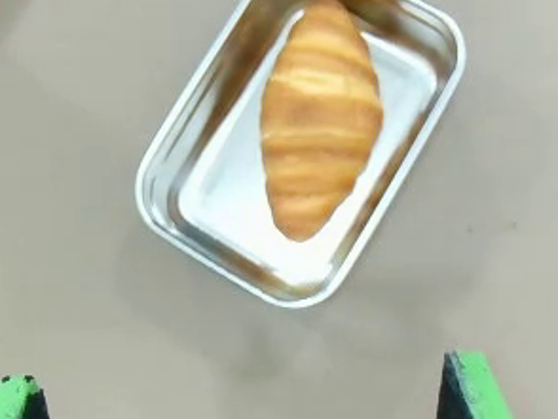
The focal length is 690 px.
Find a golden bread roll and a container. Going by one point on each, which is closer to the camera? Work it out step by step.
Golden bread roll: pixel (321, 110), depth ≈ 37.1 cm
Container: pixel (200, 186), depth ≈ 43.0 cm
Depths: 37.1 < 43.0
Closer to the camera: golden bread roll
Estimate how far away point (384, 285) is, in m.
0.41
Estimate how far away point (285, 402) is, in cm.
40.9
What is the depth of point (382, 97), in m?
0.41
